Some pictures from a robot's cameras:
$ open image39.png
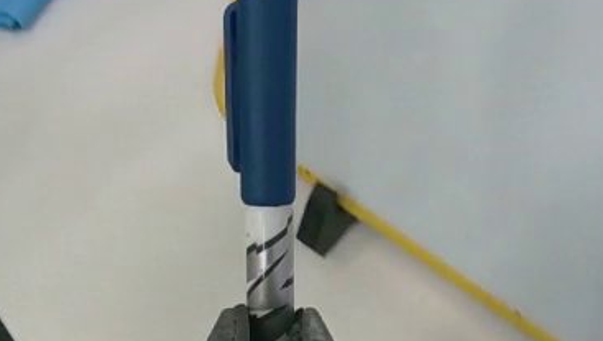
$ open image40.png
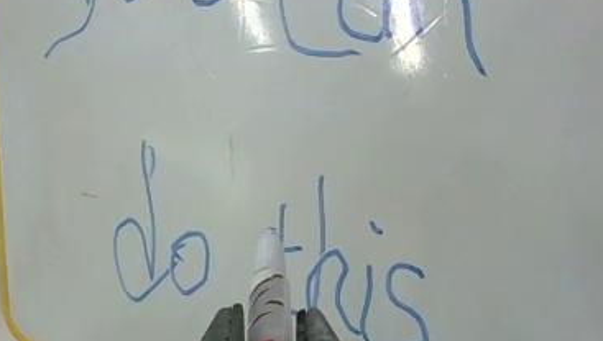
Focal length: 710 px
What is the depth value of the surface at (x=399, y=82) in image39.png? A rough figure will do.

Around 308 mm

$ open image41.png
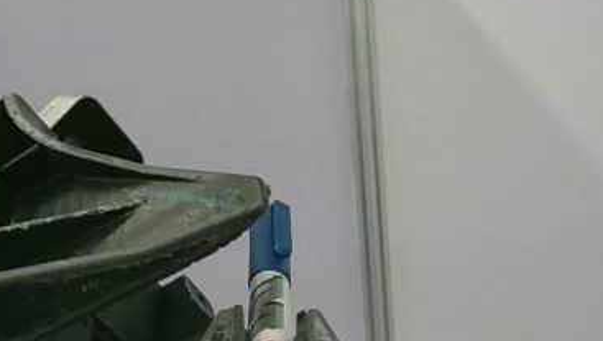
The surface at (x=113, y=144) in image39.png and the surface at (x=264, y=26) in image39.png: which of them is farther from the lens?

The surface at (x=113, y=144) in image39.png

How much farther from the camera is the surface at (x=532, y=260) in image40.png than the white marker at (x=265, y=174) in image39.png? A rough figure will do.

149 mm

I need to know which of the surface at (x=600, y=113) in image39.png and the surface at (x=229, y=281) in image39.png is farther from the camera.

The surface at (x=229, y=281) in image39.png

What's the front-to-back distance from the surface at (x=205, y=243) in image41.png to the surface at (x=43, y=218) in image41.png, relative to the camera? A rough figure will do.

Around 37 mm

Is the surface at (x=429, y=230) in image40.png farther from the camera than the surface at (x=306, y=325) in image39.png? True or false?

True

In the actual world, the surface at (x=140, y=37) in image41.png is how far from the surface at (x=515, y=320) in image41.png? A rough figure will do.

Around 543 mm

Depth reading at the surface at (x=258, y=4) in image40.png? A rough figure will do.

Around 313 mm

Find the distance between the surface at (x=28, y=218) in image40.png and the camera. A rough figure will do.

Around 393 mm

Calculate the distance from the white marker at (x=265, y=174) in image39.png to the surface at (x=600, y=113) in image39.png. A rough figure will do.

Around 167 mm

